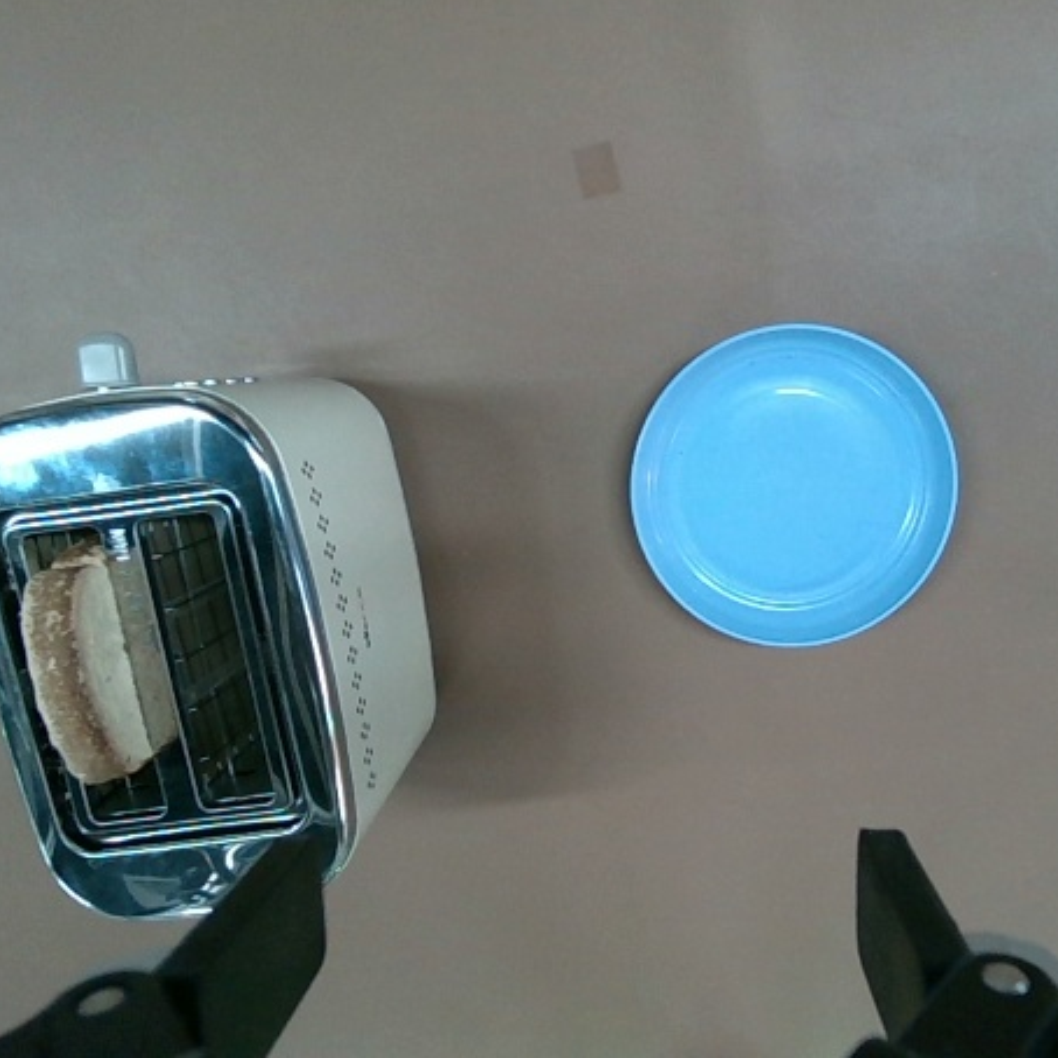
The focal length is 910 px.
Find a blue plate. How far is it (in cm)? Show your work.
Pixel: (793, 476)
Edges: (632, 484), (956, 484)
Size in the image = 956 - 632 = 324 px
Physical size: about 19.9 cm
Depth = focal length * physical size / size in the image = 910 * 19.9 / 324 = 55.9 cm
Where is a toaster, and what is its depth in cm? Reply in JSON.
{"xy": [243, 497], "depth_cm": 39.2}
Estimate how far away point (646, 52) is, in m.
0.53
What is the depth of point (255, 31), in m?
0.53
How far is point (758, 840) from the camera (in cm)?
61.5
